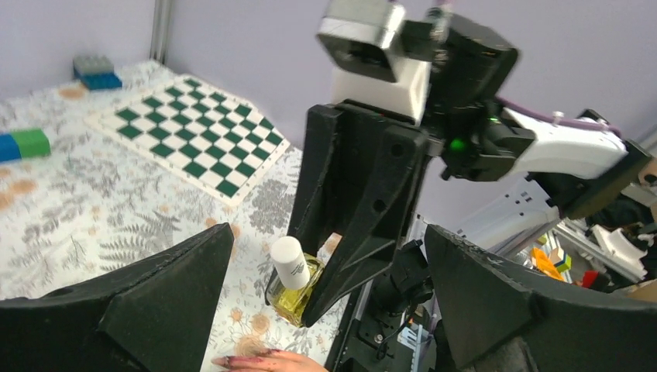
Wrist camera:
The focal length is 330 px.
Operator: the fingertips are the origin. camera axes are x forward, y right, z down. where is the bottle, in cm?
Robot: (2.1, -1.3, 2.1)
